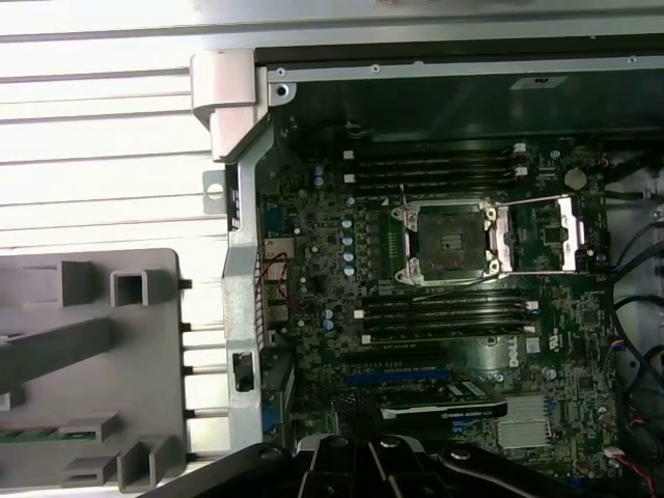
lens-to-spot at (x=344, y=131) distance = 32.8 centimetres
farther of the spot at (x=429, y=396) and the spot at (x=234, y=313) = The spot at (x=429, y=396)
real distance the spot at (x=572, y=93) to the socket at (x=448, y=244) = 14.6 centimetres
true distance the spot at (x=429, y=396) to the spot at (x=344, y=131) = 21.4 centimetres
